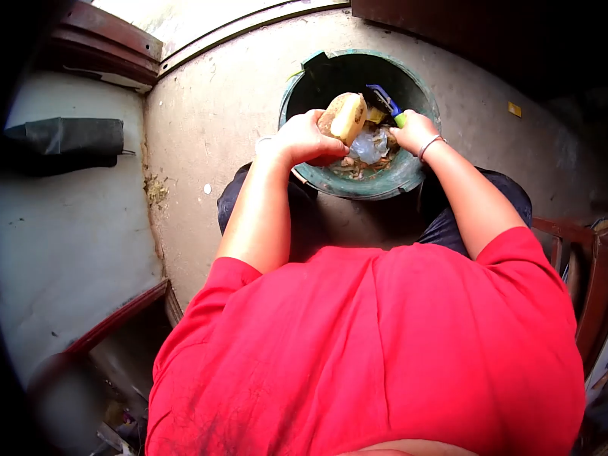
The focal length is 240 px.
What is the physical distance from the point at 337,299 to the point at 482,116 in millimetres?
908

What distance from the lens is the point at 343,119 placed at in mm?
323

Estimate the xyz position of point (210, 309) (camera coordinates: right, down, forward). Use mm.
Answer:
(-92, 75, 201)

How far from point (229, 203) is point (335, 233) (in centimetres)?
51.0

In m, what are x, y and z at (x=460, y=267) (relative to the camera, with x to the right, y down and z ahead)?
(0.153, 0.039, 0.191)

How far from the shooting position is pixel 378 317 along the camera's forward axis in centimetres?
17.0

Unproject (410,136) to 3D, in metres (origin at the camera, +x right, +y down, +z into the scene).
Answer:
(0.168, -0.153, 0.334)

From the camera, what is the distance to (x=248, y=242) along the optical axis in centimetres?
26.3

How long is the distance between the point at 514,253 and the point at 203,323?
345mm

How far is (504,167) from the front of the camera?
633 millimetres

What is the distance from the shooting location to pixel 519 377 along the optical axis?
83mm

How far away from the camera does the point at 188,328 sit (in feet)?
0.61

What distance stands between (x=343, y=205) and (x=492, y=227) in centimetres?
55.5

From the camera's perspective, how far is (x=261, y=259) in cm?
26.6

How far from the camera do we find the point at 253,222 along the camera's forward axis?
271 millimetres

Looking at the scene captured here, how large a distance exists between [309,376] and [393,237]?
0.72 m

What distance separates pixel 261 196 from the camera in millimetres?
280

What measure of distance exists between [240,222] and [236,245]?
2.9 cm
